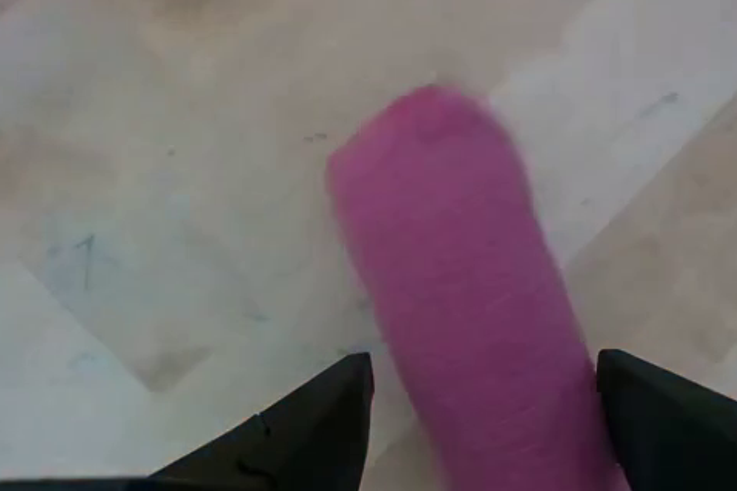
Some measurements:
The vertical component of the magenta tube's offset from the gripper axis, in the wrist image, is 0.3 in up.
